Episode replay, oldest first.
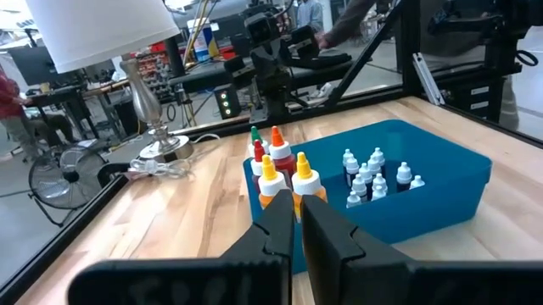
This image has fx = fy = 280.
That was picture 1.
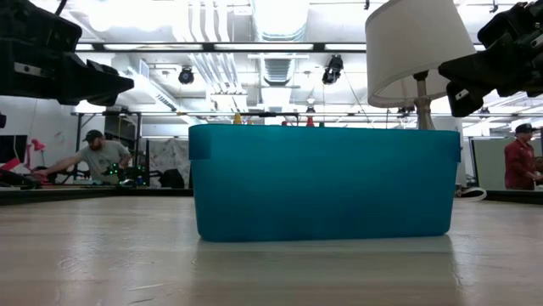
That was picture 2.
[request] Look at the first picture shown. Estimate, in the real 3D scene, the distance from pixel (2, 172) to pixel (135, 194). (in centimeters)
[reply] 278.5 cm
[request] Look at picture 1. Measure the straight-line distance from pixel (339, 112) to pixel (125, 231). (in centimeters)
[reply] 41.3 cm
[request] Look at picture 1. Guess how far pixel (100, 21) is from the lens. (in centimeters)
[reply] 40.3 cm
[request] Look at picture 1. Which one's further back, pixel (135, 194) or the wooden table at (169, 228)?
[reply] Pixel (135, 194)
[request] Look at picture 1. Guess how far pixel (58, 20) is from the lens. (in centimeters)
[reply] 38.5 cm
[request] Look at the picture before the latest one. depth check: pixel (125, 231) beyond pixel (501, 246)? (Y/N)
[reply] Y
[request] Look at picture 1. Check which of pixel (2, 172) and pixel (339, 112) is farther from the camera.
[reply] Pixel (2, 172)
